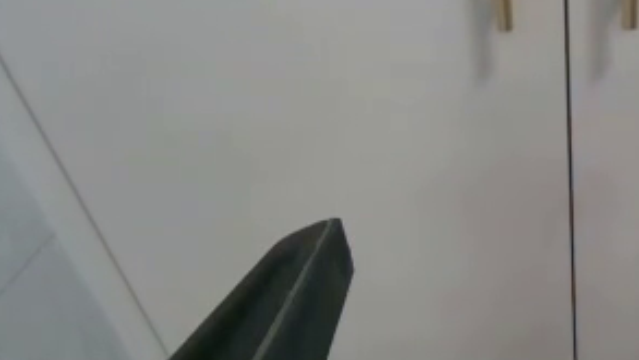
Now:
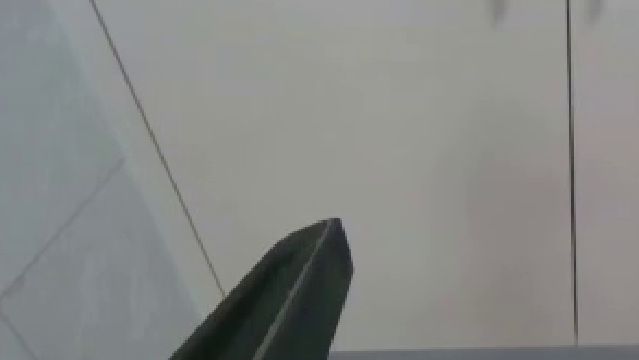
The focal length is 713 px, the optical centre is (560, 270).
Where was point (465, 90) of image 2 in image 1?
[447, 157]
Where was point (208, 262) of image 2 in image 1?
[157, 342]
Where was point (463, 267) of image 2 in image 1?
[449, 345]
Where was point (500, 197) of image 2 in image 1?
[490, 272]
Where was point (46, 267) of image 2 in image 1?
out of view
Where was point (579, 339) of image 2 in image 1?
out of view
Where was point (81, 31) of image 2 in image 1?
out of view
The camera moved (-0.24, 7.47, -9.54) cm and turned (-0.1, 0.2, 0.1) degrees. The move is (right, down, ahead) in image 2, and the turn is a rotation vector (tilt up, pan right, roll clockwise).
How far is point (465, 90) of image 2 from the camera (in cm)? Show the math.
Match in image 1: (447, 157)
Lens distortion: small
Without the rotation = (447, 157) rotated by (0.1, -0.2, -0.1) degrees = (444, 156)
Parallax in y = 156 - 90 = 66 px
Pixels from centre = 156 - 270 = -114 px
Depth = (focal length · move down - pixels from centre · move ahead) / parallax = (713 · 7.47 - (-114) · (-9.54)) / 66 = (5326.11 - 1087.56) / 66 = 4238.55 / 66 = 64.2 cm
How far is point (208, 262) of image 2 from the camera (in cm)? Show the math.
Match in image 1: (157, 342)
Lens distortion: small
Without the rotation = (157, 342) rotated by (0.1, -0.2, -0.1) degrees = (154, 342)
Parallax in y = 342 - 262 = 80 px
Pixels from centre = 342 - 270 = 72 px
Depth = (focal length · move down - pixels from centre · move ahead) / parallax = (713 · 7.47 - 72 · (-9.54)) / 80 = (5326.11 - (-686.88)) / 80 = 6012.99 / 80 = 75.2 cm
